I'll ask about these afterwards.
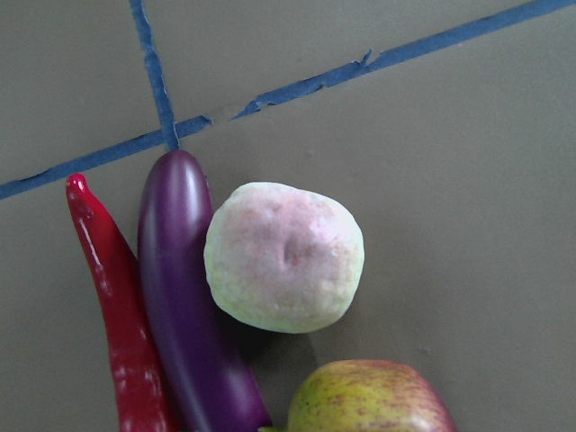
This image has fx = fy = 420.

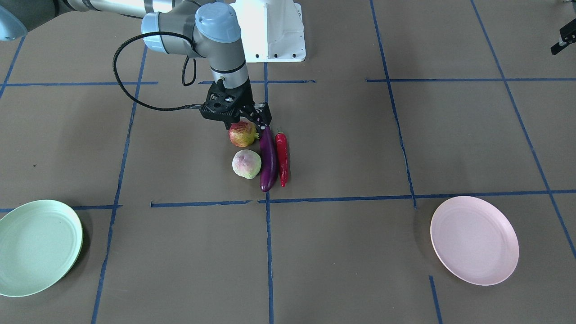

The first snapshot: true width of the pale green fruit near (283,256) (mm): 74
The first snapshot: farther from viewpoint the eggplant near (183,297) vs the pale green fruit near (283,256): eggplant
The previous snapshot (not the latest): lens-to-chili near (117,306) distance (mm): 231
